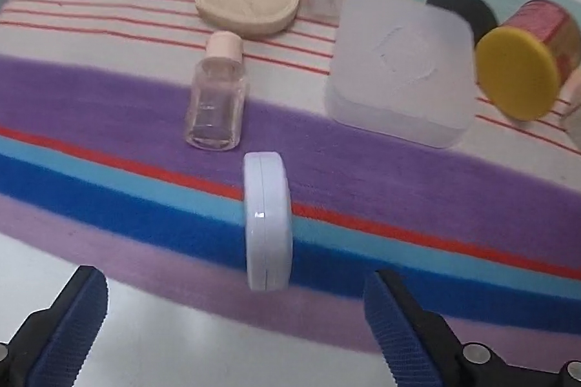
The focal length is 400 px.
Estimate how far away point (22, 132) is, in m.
0.216
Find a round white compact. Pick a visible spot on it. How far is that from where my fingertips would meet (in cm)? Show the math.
Where the fingertips would meet: pixel (233, 271), depth ≈ 13.1 cm
Round white compact: pixel (268, 202), depth ≈ 13.6 cm
Ahead = object depth − fingertip depth = 13.6 − 13.1 = 0.5 cm
Right of the fingertips ≈ 1.2 cm
Down from the fingertips ≈ -2.3 cm
Straight-line distance = √(ahead² + right² + down²) = √(0.5² + 1.2² + (-2.3)²) = 2.6 cm
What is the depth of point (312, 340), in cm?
16.8
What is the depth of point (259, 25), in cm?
21.3
